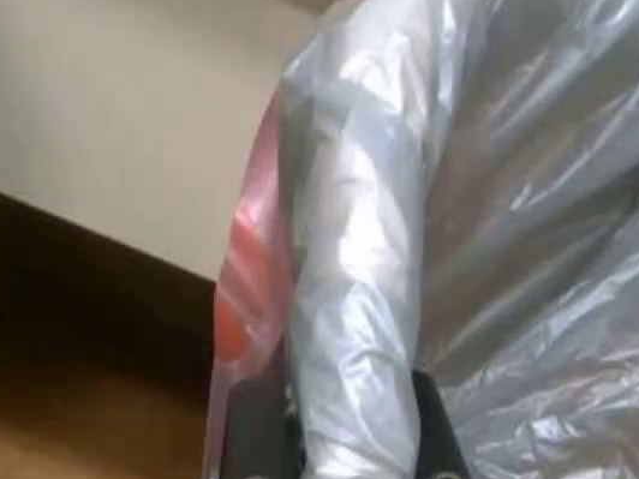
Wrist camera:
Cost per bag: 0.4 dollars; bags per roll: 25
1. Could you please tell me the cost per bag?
0.4 dollars
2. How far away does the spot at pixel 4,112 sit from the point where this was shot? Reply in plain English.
It's roughly 12.8 inches from the lens.
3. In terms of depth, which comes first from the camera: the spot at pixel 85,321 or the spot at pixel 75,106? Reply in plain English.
The spot at pixel 75,106, it seems.
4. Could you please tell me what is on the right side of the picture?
It is a shiny, wrinkled sheet of translucent silvery plastic that looks like a bag.
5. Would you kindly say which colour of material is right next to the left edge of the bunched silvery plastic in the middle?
A translucent pinkish-red material is right next to its left edge.
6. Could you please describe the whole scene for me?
A close-up view shows crinkled, translucent silvery plastic filling the middle and right, with a pinkish-red piece along its left edge. Dark gripper fingers are at the bottom, on either side of a bunched fold of the plastic. On the left there is a pale beige surface above a dark brown area that turns lighter brown lower down.
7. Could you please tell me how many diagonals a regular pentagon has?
A regular pentagon has five diagonals.
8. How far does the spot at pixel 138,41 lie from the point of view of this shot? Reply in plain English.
12.6 inches or so.
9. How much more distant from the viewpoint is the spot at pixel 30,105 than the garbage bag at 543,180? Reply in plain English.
That's about 6.6 inches.
